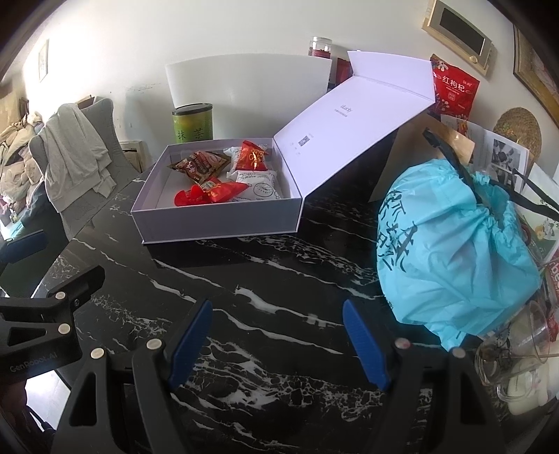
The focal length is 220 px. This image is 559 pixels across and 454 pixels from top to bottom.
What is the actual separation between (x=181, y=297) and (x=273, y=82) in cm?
41.1

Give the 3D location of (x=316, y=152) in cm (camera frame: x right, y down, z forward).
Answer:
(5.5, -12.7, 28.2)

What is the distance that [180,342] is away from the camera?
7.4cm

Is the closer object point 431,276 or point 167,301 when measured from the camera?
point 431,276

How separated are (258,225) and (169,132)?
0.74 metres

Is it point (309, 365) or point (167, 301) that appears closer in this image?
point (309, 365)

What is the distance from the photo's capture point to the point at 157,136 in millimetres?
745

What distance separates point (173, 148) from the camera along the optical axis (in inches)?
14.63

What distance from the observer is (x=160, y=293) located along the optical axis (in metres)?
0.22

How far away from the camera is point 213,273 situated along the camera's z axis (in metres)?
0.25

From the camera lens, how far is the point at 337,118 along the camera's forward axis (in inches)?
11.19

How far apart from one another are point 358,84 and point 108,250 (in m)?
0.50

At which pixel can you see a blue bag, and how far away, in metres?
(454,262), 0.137 metres

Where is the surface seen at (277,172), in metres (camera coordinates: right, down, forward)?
(0.001, -0.122, 0.368)

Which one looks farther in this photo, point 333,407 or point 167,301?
point 167,301

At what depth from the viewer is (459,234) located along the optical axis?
0.14 m

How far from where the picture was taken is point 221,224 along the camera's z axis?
0.27 meters

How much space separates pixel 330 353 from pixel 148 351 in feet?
0.58
